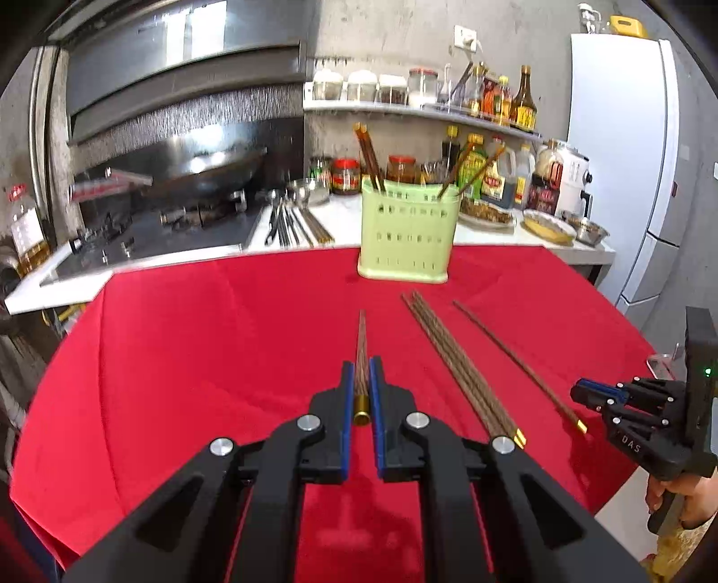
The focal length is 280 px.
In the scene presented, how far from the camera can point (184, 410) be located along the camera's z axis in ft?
0.70

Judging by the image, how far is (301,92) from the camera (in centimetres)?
63.7

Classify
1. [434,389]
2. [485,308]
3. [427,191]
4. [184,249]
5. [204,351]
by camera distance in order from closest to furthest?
1. [434,389]
2. [204,351]
3. [485,308]
4. [427,191]
5. [184,249]

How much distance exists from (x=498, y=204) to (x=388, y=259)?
68.6 centimetres

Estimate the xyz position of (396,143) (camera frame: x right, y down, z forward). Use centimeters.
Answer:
(12.5, -51.5, 78.5)

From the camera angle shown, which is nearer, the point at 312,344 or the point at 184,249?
the point at 312,344

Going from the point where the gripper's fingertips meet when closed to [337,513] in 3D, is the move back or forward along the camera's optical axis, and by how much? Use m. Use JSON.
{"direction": "forward", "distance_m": 0.028}

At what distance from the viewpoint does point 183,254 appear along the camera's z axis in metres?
0.46

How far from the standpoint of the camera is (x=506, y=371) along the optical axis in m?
0.27

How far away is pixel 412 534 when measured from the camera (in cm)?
14.4

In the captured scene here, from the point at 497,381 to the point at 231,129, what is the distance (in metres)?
0.91

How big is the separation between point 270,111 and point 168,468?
0.87 m

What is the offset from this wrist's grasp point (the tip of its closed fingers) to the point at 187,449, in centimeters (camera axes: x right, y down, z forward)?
(-15.0, 9.5, 5.3)

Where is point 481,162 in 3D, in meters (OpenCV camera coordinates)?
(0.416, -0.472, 0.783)

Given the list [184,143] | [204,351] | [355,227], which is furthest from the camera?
[184,143]

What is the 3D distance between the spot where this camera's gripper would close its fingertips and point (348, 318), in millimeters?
208

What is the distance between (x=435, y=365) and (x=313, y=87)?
77.5cm

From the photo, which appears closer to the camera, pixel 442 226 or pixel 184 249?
pixel 442 226

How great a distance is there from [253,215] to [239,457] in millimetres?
654

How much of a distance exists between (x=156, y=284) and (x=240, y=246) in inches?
6.93

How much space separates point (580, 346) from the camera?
299 mm

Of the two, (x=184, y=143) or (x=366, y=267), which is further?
(x=184, y=143)

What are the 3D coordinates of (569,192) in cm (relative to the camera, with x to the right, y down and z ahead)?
(76.0, -39.5, 71.9)

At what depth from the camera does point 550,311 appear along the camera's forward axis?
363 mm

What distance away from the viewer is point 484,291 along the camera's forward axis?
0.40 meters

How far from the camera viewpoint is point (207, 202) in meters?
0.55

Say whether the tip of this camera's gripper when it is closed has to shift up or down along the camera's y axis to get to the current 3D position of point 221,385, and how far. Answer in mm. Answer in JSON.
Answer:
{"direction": "down", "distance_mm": 49}
